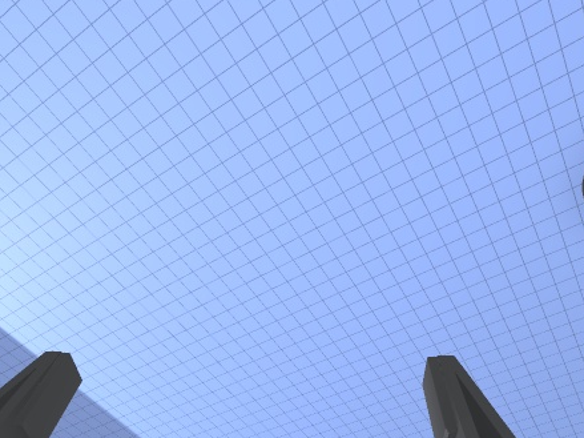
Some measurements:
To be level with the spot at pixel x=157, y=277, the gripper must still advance 313 mm.
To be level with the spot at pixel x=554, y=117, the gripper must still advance 312 mm.
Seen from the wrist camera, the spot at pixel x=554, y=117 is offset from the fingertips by 200 mm right.
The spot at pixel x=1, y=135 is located 416 mm from the end effector's fingertips.
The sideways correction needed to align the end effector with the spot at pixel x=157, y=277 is 157 mm left.
